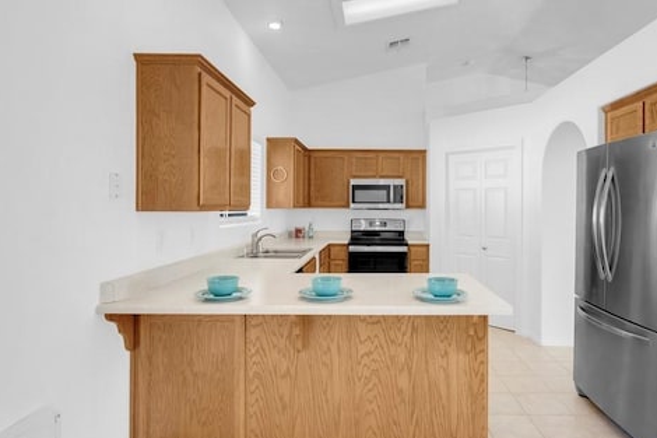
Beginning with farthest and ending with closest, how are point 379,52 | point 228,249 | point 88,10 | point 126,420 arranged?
point 379,52 > point 228,249 > point 126,420 > point 88,10

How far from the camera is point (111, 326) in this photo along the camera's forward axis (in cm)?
230

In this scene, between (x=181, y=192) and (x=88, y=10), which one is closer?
(x=88, y=10)

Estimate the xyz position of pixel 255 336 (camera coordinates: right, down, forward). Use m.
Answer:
(-0.36, 0.59, 2.45)

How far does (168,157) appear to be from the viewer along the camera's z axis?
2.48 meters

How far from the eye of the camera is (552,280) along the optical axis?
14.7ft

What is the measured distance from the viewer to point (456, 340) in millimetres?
2351

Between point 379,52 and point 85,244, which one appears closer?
point 85,244

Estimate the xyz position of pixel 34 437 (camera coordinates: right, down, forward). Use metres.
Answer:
(-0.98, 0.73, 1.70)

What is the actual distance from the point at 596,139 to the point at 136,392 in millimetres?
3411

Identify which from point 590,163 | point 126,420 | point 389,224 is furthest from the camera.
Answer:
point 389,224

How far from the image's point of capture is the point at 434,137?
18.9 ft

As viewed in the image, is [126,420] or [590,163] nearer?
[126,420]

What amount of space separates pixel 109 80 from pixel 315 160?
429cm

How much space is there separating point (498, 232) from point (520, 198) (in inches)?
19.0

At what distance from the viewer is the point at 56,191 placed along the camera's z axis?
1910mm

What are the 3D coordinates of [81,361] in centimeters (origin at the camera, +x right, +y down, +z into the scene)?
(-102, 59, 208)

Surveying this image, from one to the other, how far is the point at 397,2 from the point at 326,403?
3381 mm

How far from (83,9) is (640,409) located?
335cm

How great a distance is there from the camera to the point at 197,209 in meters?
2.50

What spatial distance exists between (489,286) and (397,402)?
314 centimetres

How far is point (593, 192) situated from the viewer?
9.89 feet

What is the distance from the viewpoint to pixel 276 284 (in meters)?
2.70
